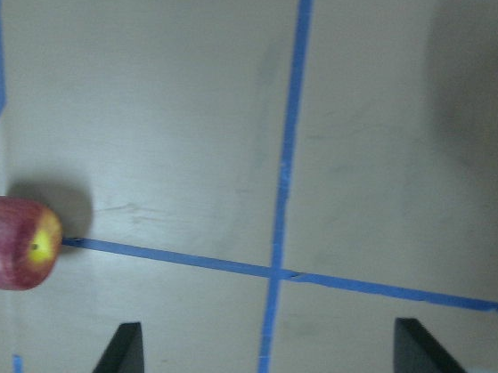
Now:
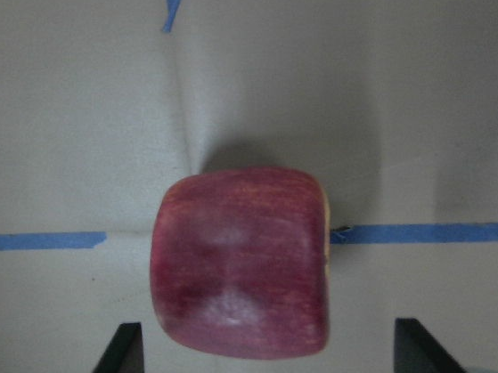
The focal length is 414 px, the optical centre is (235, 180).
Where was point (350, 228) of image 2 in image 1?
[78, 239]
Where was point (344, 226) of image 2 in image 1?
[75, 237]
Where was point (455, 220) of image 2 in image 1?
[127, 243]
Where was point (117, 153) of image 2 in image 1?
out of view
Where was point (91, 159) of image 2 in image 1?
out of view
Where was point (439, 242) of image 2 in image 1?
[121, 253]
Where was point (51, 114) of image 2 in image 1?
out of view
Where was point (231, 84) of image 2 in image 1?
[22, 154]
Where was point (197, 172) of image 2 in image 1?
[3, 195]
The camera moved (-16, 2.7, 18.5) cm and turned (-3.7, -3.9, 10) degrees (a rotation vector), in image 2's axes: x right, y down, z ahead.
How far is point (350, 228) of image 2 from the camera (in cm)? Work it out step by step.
In image 1: (78, 239)
Lens distortion: small
Corrected for the turn = (78, 239) rotated by (3.7, 3.9, -10) degrees = (120, 234)
Shift in x = 120 − 350 = -230 px
Pixels from centre = 120 − 235 = -115 px
Depth = (focal length × move right − pixels from centre × move ahead) / shift = (414 × (-16) − (-115) × 18.5) / (-230) = (-6624 − (-2127.5)) / (-230) = -4496.5 / (-230) = 19.6 cm
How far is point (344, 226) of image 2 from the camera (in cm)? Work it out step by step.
In image 1: (75, 237)
Lens distortion: small
Corrected for the turn = (75, 237) rotated by (3.7, 3.9, -10) degrees = (117, 233)
Shift in x = 117 − 344 = -227 px
Pixels from centre = 117 − 235 = -118 px
Depth = (focal length × move right − pixels from centre × move ahead) / shift = (414 × (-16) − (-118) × 18.5) / (-227) = (-6624 − (-2183)) / (-227) = -4441 / (-227) = 19.6 cm
